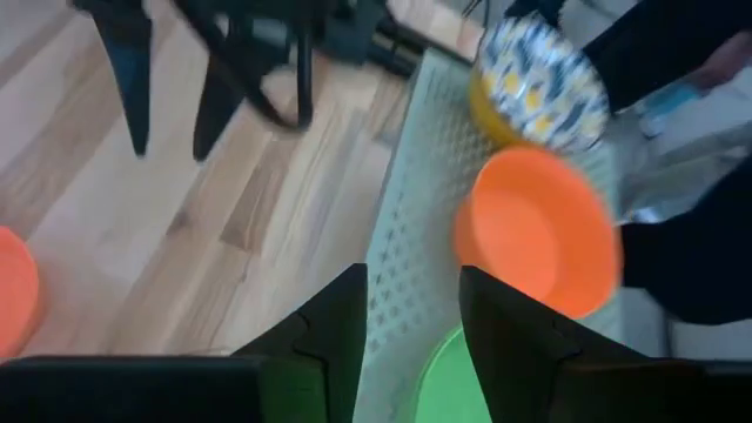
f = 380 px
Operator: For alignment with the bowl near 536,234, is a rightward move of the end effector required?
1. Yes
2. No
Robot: 1
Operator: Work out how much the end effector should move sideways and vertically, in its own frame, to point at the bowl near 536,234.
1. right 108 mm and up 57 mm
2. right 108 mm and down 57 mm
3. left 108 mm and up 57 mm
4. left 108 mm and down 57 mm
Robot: 2
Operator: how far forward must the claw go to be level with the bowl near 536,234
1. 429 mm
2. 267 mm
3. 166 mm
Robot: 3
